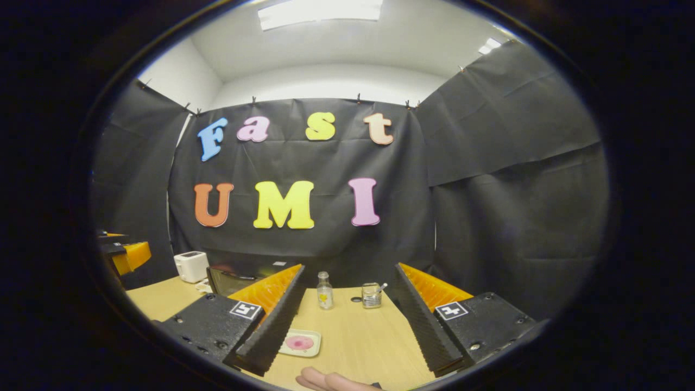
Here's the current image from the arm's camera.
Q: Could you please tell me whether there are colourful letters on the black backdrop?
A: Yes, there are colourful letters on the black backdrop.
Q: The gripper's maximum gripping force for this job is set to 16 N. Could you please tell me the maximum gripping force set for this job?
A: 16 N.
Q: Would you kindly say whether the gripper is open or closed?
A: The gripper is open.
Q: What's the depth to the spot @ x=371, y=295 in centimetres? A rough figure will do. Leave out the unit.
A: 61
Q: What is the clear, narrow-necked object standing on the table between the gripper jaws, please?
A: A small glass bottle.
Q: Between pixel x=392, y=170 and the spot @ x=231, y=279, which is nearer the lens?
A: spot @ x=231, y=279
